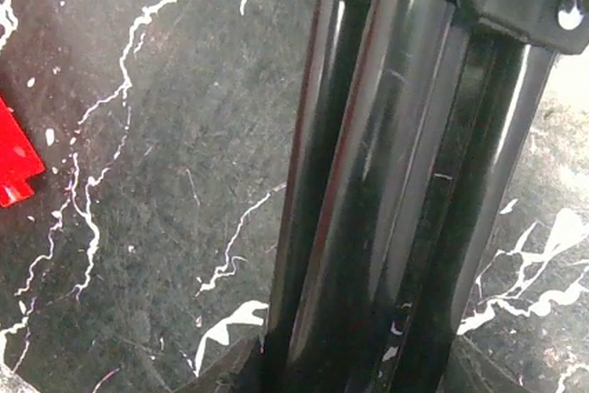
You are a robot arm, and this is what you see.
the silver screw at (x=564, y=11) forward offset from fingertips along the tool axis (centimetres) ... 1.6
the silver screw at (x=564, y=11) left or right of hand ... right
